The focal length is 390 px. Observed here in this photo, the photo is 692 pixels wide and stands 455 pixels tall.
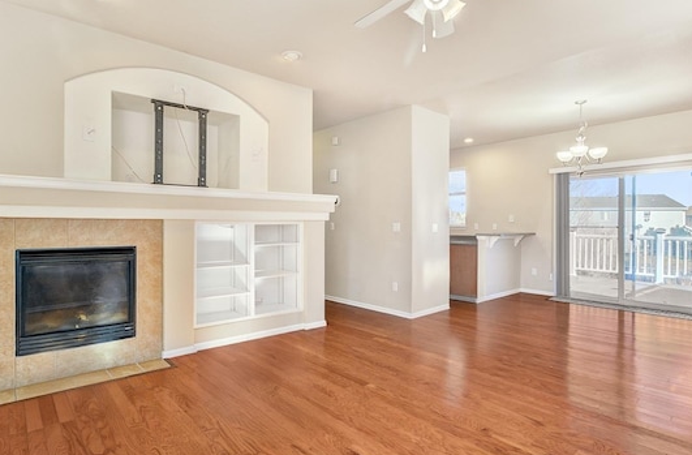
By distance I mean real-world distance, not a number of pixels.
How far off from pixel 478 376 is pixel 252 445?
1866 millimetres

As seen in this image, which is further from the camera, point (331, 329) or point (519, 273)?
point (519, 273)

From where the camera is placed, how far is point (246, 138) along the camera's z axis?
3.99m

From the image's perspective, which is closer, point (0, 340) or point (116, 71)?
point (0, 340)

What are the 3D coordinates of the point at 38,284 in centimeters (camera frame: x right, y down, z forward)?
(-231, 43, 287)

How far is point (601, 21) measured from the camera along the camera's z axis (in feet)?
10.0

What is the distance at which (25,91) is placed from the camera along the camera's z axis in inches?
112

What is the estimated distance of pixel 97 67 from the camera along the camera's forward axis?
3136 mm

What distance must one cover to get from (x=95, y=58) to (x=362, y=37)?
7.05ft

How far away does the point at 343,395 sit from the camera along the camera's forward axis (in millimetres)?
2696

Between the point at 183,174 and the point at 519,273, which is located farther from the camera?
the point at 519,273

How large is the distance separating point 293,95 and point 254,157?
89 cm

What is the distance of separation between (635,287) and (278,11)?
6179 mm

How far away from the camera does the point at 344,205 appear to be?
595 centimetres

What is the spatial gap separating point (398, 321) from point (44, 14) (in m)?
4.43

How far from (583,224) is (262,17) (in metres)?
5.87

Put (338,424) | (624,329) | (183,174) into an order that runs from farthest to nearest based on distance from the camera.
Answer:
1. (624,329)
2. (183,174)
3. (338,424)

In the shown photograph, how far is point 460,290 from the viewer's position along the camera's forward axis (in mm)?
6411

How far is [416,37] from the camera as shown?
10.8 feet

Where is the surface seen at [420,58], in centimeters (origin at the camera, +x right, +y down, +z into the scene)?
(67, -154, 369)

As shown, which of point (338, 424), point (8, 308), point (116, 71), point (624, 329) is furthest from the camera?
point (624, 329)

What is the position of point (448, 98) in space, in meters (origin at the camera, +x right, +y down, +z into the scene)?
(1.24, -1.55, 4.88)

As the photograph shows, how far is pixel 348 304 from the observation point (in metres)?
5.83
